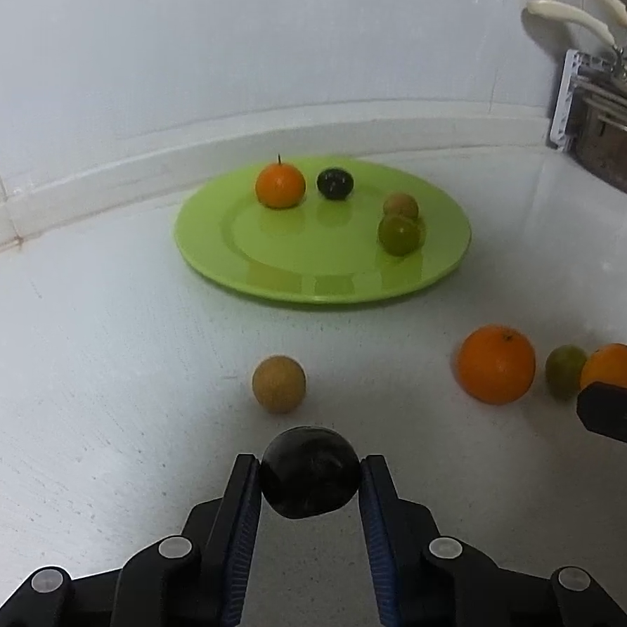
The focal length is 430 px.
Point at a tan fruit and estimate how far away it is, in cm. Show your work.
Pixel: (278, 384)
Opposite edges: (279, 355), (279, 415)
Size in the image = 415 - 355 = 60 px
Actual size ≈ 2.7 cm
Distance from the camera = focal length × actual size / size in the image = 430 × 2.7 / 60 = 19.4 cm
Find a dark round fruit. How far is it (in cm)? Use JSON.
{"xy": [309, 473], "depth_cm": 10.9}
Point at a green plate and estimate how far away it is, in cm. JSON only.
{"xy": [244, 240], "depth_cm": 30.1}
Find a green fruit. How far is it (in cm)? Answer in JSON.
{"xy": [401, 234], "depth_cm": 27.4}
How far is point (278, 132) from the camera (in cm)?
38.5
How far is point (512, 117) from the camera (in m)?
0.48
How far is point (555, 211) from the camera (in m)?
0.37
